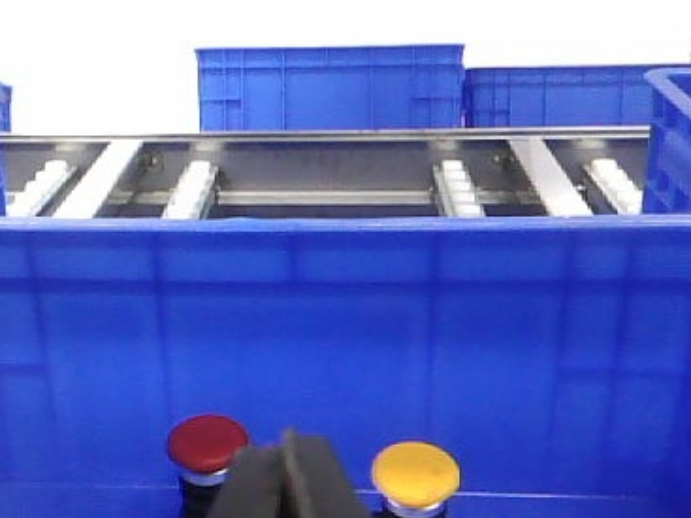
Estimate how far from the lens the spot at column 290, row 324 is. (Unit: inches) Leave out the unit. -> 18.0
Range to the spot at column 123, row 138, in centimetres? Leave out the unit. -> 105.4
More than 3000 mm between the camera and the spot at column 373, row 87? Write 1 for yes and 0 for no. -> 0
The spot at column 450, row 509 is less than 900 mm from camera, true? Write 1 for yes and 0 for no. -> 1
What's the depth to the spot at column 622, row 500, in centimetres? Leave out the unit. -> 49.5
